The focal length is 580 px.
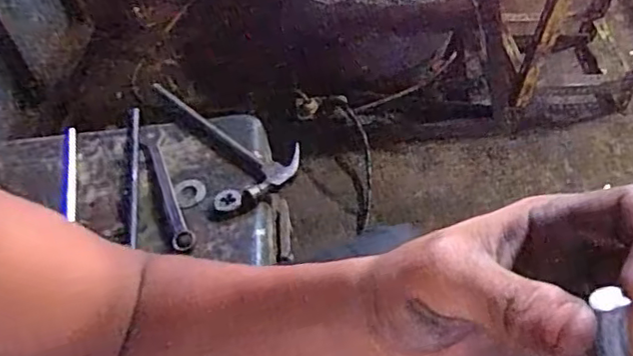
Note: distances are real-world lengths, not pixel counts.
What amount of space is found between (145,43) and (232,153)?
3.031 feet

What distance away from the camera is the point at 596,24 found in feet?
4.904

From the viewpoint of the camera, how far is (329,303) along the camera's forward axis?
0.269 m

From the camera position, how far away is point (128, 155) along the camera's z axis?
87.6cm

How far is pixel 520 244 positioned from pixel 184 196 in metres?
0.660

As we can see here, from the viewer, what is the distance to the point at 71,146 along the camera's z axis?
0.897m

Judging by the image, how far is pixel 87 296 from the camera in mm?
340

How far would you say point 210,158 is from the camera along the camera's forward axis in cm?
85.2

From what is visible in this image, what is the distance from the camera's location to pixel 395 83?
1.482 meters

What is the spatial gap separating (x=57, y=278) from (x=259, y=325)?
100mm

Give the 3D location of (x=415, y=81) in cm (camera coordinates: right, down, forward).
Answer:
(25.8, -24.5, 146.2)

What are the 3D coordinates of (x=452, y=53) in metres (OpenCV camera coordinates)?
(0.344, -0.311, 1.422)

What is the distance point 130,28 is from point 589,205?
163.7 centimetres

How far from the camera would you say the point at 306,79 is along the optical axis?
1560 mm

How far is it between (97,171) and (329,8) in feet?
3.028

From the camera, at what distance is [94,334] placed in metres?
0.358

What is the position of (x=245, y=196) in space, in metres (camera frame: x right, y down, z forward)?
(-0.086, 0.024, 0.796)
